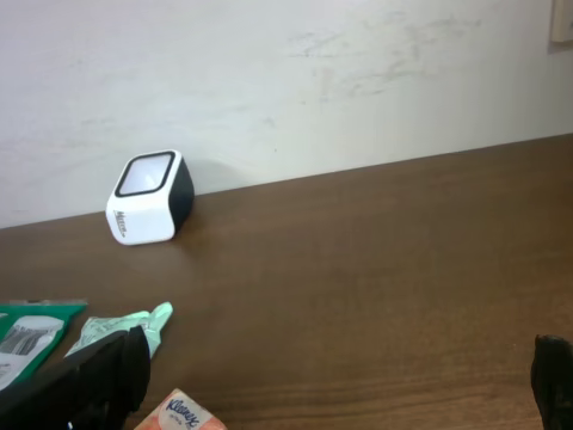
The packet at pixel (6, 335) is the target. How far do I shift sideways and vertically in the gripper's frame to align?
Left: 31.3 cm, down: 18.8 cm
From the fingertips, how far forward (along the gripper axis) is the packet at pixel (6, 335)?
~21.3 cm
